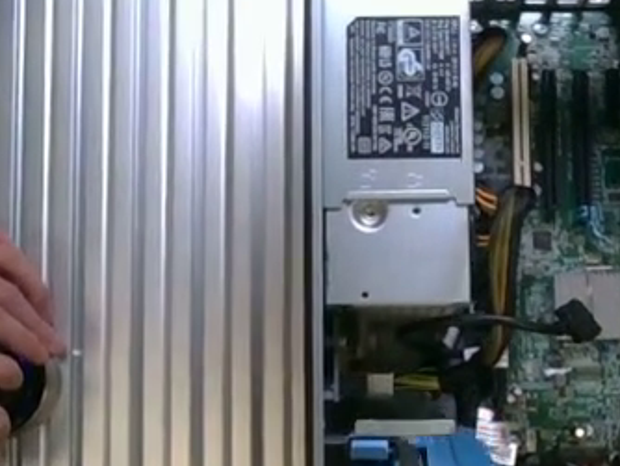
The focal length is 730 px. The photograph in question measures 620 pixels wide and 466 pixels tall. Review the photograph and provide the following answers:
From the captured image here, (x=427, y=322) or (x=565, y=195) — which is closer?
(x=427, y=322)

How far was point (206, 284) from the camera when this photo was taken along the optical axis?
1.667 feet

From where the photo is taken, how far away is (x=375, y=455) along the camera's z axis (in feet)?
1.024

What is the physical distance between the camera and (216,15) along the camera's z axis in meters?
0.538

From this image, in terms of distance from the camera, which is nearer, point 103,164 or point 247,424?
point 247,424

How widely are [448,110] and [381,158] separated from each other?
0.120 feet

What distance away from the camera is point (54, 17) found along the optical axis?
1.815ft

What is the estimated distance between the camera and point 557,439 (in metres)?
0.434

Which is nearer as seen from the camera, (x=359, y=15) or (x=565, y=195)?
(x=359, y=15)

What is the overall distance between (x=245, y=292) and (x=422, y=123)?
0.714 ft

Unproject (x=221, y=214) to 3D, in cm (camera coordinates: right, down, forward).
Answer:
(-5.9, -1.1, 51.5)

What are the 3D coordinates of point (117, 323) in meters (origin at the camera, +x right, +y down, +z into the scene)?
(-0.129, 0.063, 0.510)

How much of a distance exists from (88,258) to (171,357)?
8.9 cm

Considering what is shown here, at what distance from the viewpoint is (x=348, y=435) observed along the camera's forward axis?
0.347m

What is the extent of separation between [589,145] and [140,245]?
0.307 m

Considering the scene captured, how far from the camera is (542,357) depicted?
44.4 centimetres

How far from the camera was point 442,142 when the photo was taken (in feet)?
1.069

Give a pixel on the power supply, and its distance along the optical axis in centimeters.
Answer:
(401, 114), 33.0 centimeters
